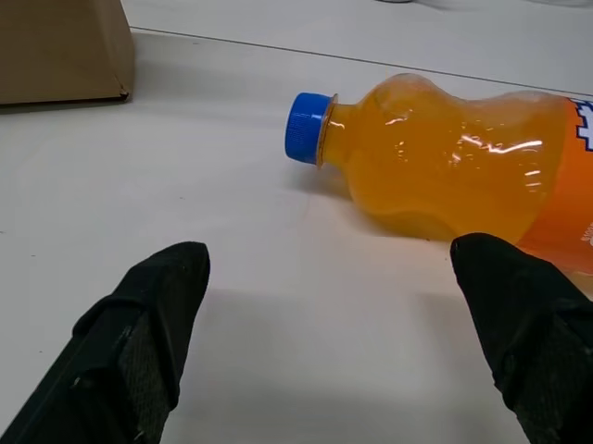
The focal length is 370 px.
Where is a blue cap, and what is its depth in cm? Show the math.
Pixel: (309, 106)
Edge pixels: (297, 160), (313, 94)
Apparent size = sqrt((313 - 297)^2 + (160 - 94)^2) = 68 px
Physical size ≈ 2.8 cm
Depth = focal length * physical size / apparent size = 370 * 2.8 / 68 = 15.2 cm
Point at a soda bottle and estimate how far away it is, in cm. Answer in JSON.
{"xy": [439, 166], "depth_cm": 12.8}
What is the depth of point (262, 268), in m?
0.14
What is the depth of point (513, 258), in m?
0.08
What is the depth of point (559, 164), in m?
0.12
